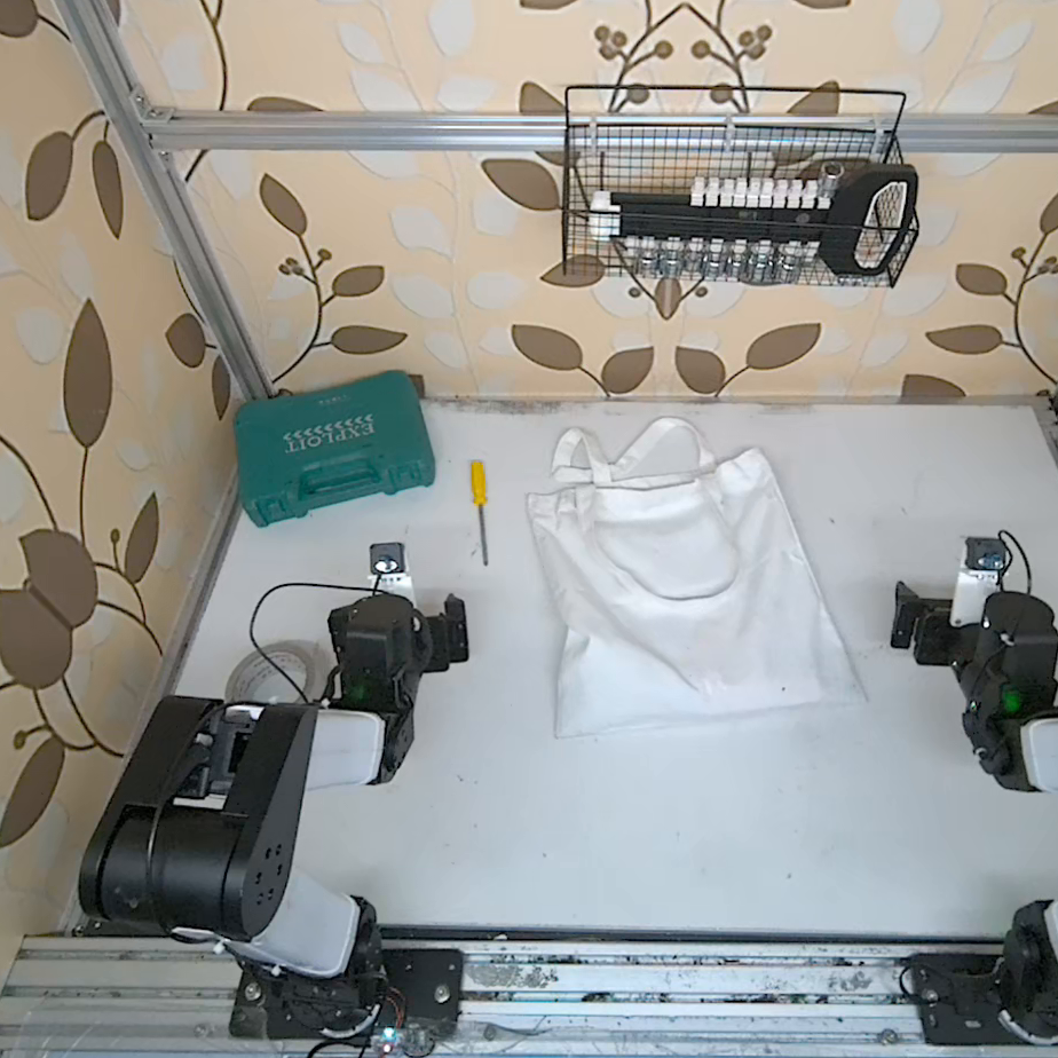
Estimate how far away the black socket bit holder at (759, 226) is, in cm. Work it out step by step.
Endpoints: (754, 178), (764, 275)
True span ≈ 10.2 cm
Span in pixels = √((764 - 754)² + (275 - 178)²) = 98 px
Focal length ≈ 840 px
Distance from the camera = focal length × true span / span in pixels = 840 × 10.2 / 98 = 87.4 cm
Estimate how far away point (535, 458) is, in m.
1.159
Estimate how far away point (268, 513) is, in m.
1.070
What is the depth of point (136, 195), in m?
0.969
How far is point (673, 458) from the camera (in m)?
1.156
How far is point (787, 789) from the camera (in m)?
0.882
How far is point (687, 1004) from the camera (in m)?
0.758
